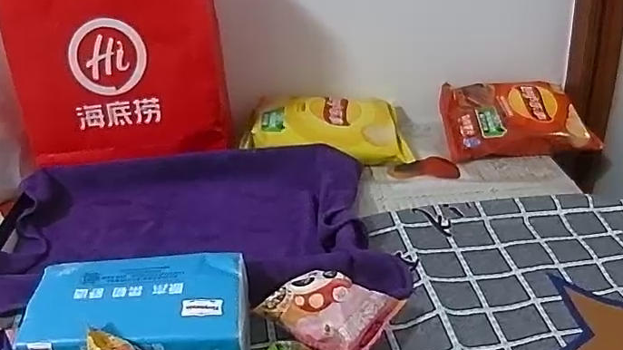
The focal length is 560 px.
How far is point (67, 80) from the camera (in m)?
0.538
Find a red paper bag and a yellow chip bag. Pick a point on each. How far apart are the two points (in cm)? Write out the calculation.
Red paper bag: pixel (108, 28), depth ~ 50.8 cm
Yellow chip bag: pixel (355, 126), depth ~ 61.4 cm
Gap across the image ~ 26.6 cm
Depth gap = 61.4 - 50.8 = 10.6 cm
Distance = sqrt(gap across the image**2 + depth gap**2) = sqrt(26.6**2 + 10.6**2) = 28.6 cm
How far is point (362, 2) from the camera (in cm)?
61.5
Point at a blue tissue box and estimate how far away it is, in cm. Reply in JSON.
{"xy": [179, 306], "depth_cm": 35.1}
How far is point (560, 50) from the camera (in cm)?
65.9
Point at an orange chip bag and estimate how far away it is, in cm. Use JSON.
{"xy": [531, 118], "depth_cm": 61.8}
